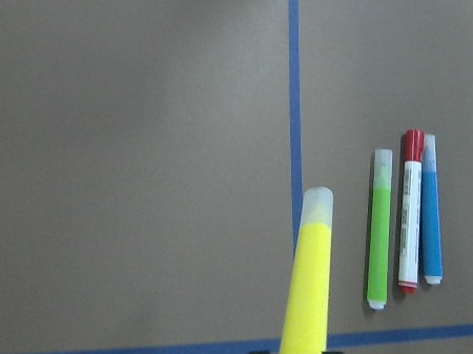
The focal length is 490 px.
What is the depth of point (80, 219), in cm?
33.0
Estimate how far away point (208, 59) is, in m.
0.40
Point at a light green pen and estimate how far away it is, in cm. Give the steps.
Location: (378, 257)
Endpoints: (376, 309), (382, 149)
Span in the image = √((382 - 376)² + (309 - 149)²) = 160 px
Physical span ≈ 13.6 cm
Distance from the camera = focal length · physical span / span in the image = 490 · 13.6 / 160 = 41.6 cm
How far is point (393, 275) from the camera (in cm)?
42.6
